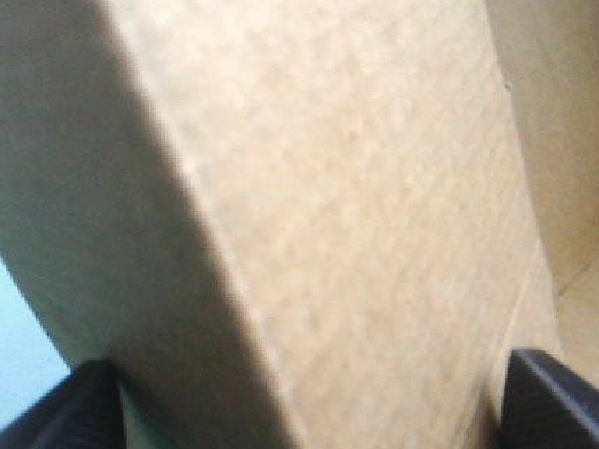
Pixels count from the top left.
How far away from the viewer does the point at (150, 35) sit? 67 mm.
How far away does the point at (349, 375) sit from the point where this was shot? 88 mm.
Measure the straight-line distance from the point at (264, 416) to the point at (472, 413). 53 mm.
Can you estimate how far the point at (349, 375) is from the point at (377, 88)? 43 mm.
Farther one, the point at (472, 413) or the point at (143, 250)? The point at (472, 413).
